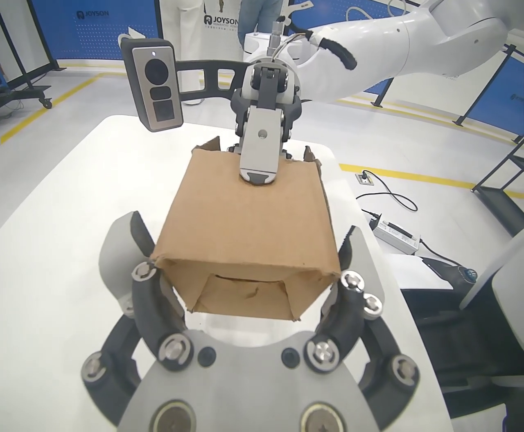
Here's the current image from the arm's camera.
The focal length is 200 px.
Q: how wide would u say the carton at (x=249, y=221) is
Measure in centimeters. Answer in a sentence.
A: The carton at (x=249, y=221) is roughly 8.0 centimeters across.
Q: How much distance separates the camera from the carton at (x=249, y=221) (centimeters)? Answer in a sentence.
A: The distance from the camera to the carton at (x=249, y=221) is 9.4 centimeters.
